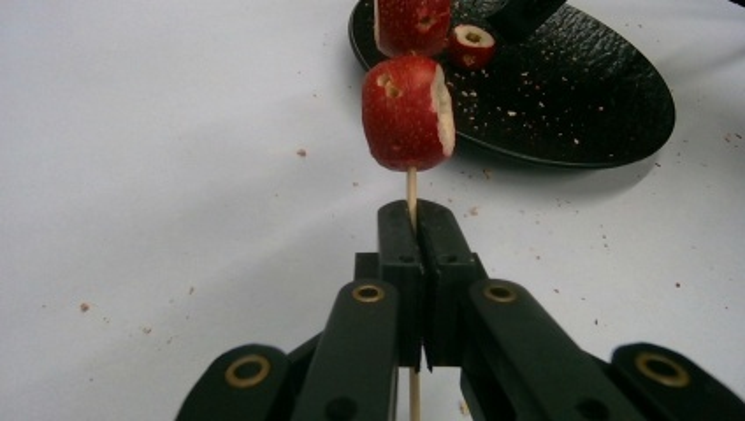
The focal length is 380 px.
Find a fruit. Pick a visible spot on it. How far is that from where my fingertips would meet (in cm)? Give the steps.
Where the fingertips would meet: pixel (405, 235), depth ≈ 11.4 cm
Fruit: pixel (406, 109), depth ≈ 8.8 cm
Forward = object depth - fingertip depth = 8.8 - 11.4 = -2.6 cm
Right of the fingertips ≈ -0.2 cm
Down from the fingertips ≈ -3.1 cm
Distance = √(forward² + right² + down²) = √((-2.6)² + (-0.2)² + (-3.1)²) = 4.1 cm
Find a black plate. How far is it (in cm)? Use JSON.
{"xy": [568, 106], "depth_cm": 23.6}
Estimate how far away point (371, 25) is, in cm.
24.2
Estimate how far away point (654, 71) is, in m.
0.255
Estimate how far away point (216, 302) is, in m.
0.140
